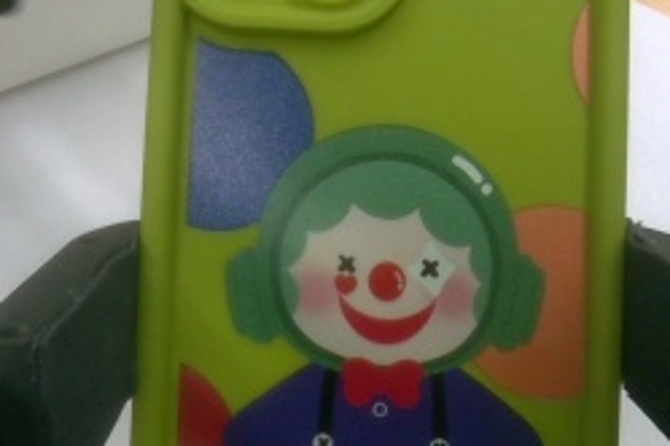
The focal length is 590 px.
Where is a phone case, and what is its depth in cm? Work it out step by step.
Position in the image: (386, 197)
Edges: (145, 206), (623, 218)
Size in pixels = sqrt((623 - 145)^2 + (218 - 206)^2) = 478 px
Actual size ≈ 6.6 cm
Distance = focal length * actual size / size in pixels = 590 * 6.6 / 478 = 8.1 cm
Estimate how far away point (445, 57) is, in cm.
8.1
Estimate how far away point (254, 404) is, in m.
0.082
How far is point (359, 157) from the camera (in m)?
0.081
